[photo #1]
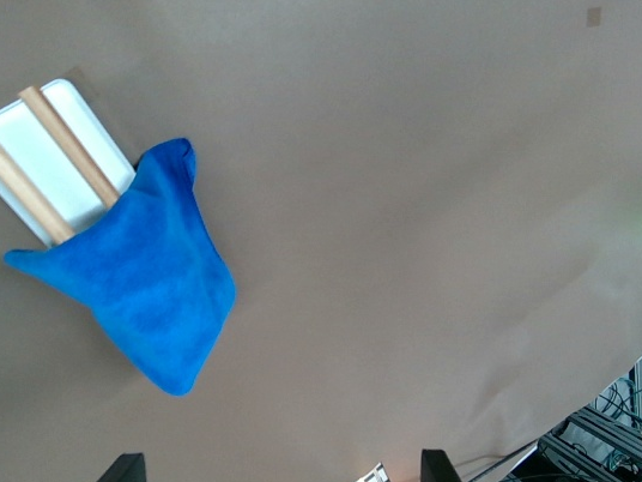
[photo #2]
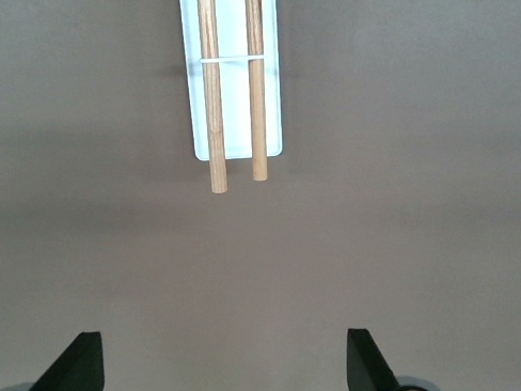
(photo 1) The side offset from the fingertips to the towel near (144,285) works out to 12.2 centimeters to the left.
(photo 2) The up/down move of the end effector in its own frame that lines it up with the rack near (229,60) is 14.9 centimeters up.
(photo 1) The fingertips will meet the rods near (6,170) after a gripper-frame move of 18.7 centimeters to the left, 12.2 centimeters up and 14.0 centimeters forward.
